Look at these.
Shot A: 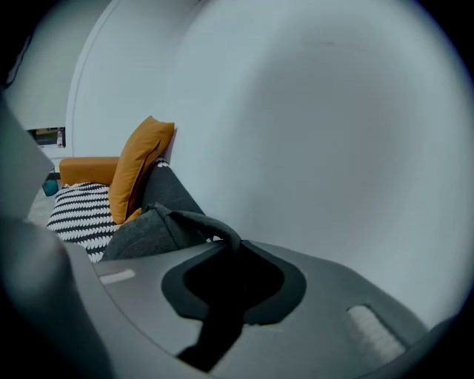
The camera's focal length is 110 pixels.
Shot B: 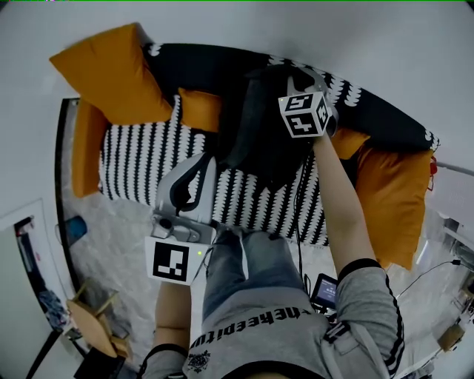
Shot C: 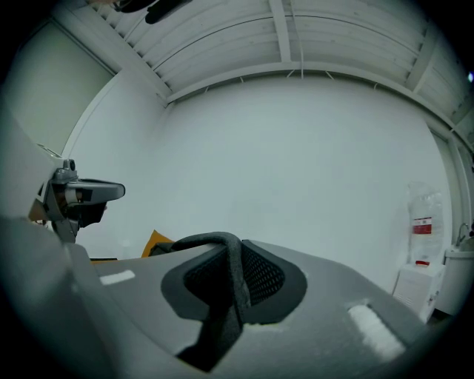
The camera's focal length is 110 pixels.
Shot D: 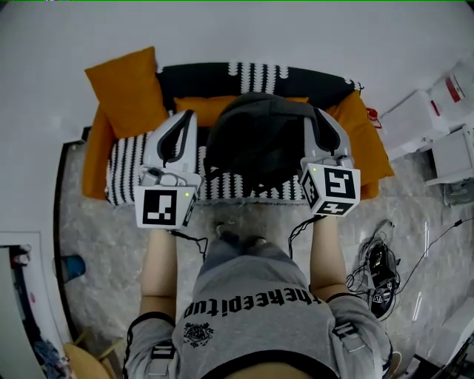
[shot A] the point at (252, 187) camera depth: 6.5 in
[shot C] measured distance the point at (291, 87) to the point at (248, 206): 49.2 in
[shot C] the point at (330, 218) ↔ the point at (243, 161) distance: 26.1 in
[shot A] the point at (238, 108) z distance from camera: 6.6 in
